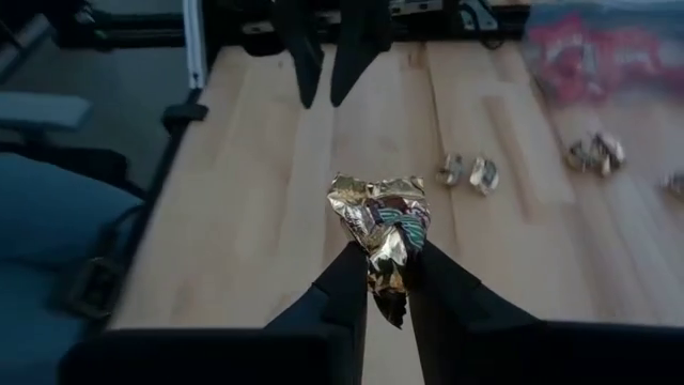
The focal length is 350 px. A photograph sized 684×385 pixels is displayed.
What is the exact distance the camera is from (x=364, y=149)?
0.430 metres

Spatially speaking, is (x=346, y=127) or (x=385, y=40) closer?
(x=385, y=40)

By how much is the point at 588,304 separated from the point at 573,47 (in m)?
0.361

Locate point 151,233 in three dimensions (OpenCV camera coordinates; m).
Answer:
(-0.211, 0.043, 0.375)

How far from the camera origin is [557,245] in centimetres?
34.7

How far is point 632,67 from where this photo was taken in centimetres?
45.4

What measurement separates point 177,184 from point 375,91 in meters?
0.288

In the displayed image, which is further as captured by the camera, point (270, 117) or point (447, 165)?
point (270, 117)

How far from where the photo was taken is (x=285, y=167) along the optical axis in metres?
0.419

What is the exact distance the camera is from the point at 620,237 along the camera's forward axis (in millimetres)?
348

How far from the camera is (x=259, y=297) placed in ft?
1.081

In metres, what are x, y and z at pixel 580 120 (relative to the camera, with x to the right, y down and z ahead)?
(0.304, -0.095, 0.443)

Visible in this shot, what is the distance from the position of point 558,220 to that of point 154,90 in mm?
654

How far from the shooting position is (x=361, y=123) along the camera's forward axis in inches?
17.97

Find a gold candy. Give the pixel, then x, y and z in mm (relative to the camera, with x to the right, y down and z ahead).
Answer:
(381, 218), at (11, 7, 102)

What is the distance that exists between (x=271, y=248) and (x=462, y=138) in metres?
0.266

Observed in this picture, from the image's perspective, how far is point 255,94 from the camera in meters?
0.498

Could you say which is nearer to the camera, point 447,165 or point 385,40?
point 385,40
